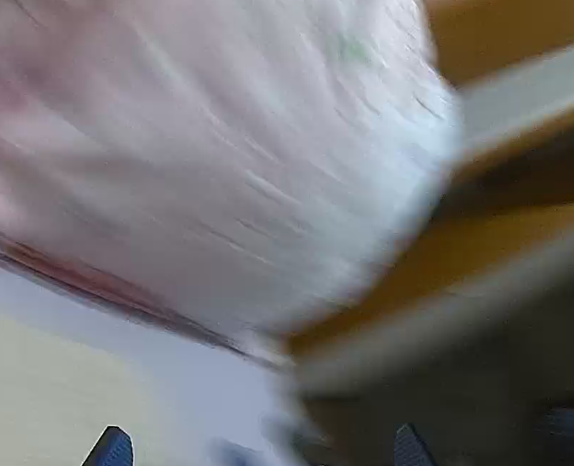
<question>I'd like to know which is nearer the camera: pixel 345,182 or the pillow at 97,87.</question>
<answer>pillow at 97,87</answer>
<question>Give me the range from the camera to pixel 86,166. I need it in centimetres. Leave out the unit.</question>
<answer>25.1</answer>
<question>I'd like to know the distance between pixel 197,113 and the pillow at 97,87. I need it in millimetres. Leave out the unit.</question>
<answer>71</answer>
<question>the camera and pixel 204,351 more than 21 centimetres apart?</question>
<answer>Yes</answer>
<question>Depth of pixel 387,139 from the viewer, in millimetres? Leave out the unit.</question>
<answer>356</answer>
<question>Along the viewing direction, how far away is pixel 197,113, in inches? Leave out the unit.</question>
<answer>10.6</answer>
